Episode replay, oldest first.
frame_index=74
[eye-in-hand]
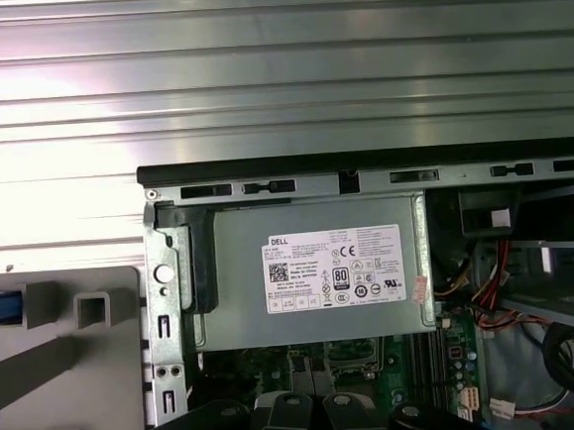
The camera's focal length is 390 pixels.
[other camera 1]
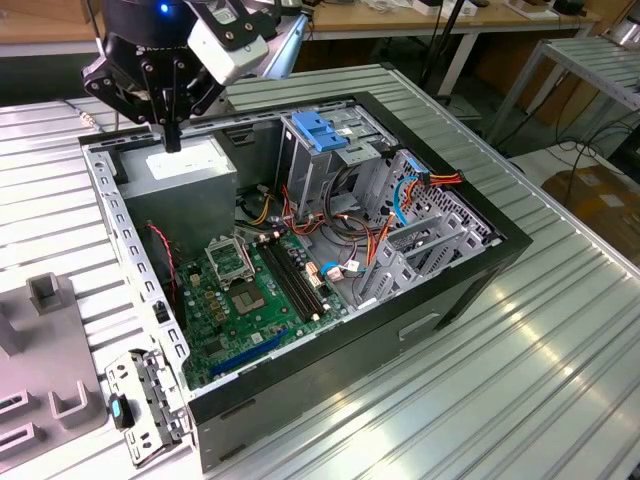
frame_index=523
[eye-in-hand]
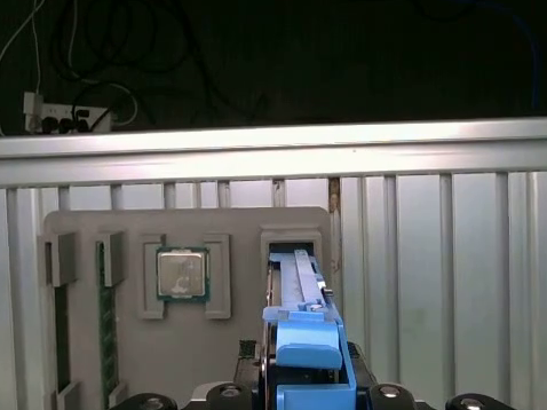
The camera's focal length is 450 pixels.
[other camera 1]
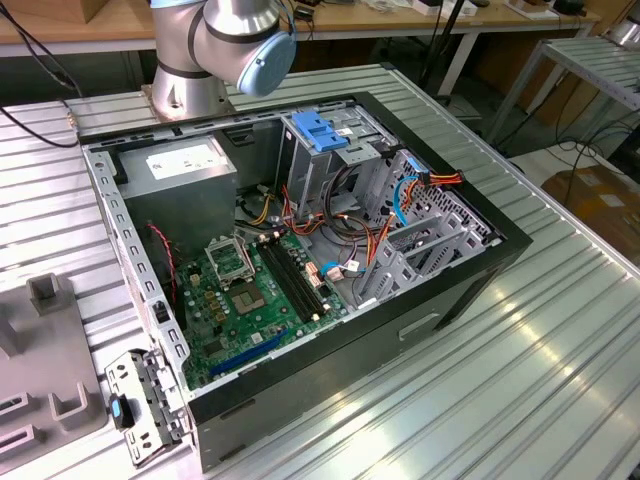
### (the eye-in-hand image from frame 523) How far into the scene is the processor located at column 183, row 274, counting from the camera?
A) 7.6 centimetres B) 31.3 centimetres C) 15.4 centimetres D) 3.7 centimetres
B)

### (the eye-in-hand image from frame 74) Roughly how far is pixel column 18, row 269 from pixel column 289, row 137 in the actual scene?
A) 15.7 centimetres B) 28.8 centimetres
B)

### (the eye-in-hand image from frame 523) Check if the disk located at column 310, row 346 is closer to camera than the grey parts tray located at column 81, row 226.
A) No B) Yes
B)

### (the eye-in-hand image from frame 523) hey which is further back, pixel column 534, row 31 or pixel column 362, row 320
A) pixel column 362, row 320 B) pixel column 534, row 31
B)

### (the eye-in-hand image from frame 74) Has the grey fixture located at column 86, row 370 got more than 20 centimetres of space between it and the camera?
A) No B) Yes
B)

